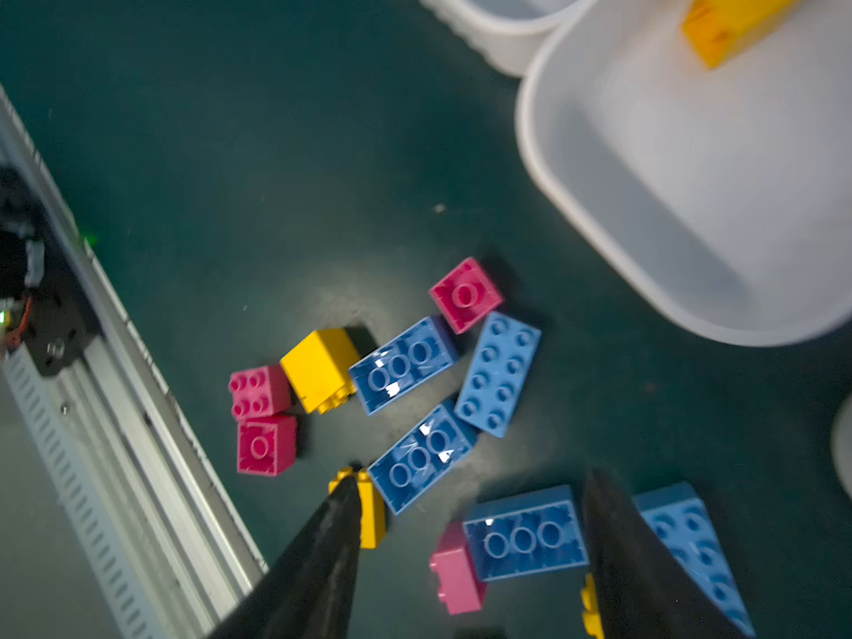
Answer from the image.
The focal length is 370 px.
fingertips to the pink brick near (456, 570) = 0.152 metres.
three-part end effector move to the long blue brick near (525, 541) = Right by 0.036 metres, then down by 0.132 metres, then forward by 0.065 metres.
